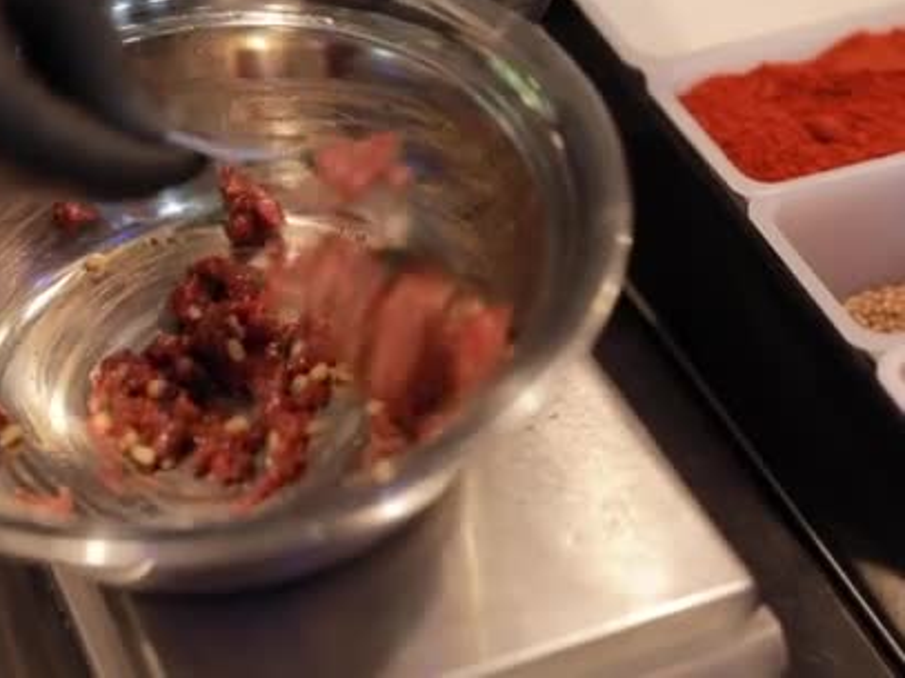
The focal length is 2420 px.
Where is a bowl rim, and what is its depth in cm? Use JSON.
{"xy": [263, 525], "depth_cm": 70.5}
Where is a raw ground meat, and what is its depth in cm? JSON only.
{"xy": [294, 365], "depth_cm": 84.5}
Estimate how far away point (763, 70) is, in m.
1.00
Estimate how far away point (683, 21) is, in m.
1.05
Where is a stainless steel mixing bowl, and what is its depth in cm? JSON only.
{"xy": [72, 307], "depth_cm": 89.1}
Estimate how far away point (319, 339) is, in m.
0.85
